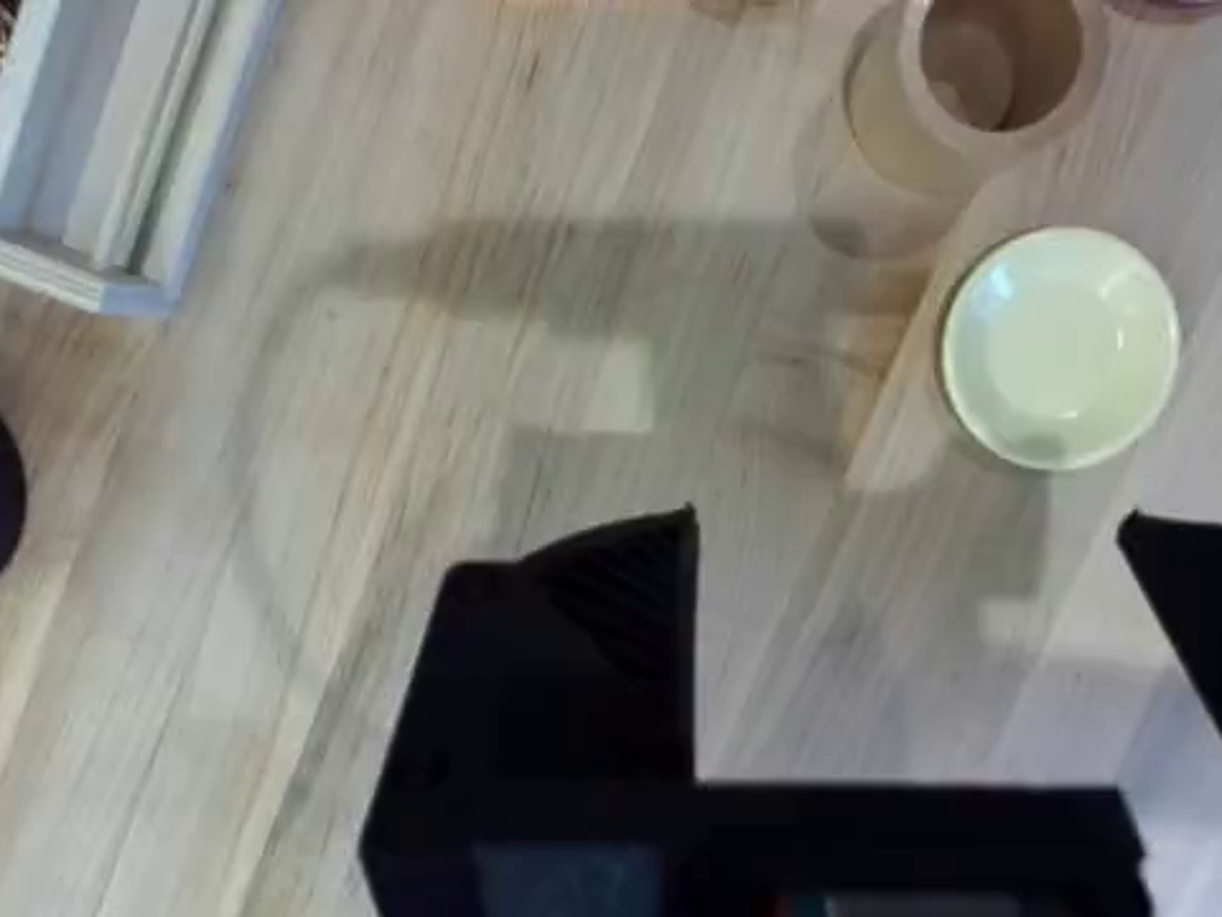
The yellow plate located at (1060, 345) width? Roughly is fine.
around 0.08 m
depth of the yellow plate located at (1060, 345)
Roughly is fine.
around 0.31 m
